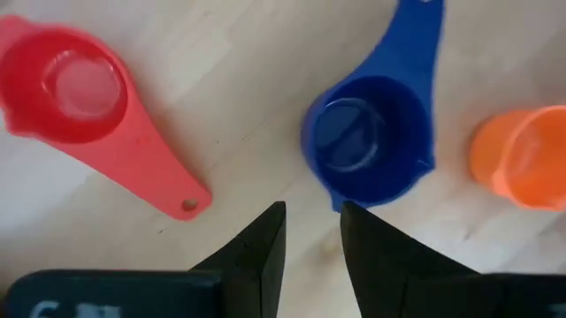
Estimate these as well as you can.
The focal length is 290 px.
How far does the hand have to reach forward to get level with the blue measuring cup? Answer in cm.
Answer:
Around 10.3 cm.
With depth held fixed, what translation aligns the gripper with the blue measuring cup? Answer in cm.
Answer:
Right 4.7 cm, then up 0.5 cm.
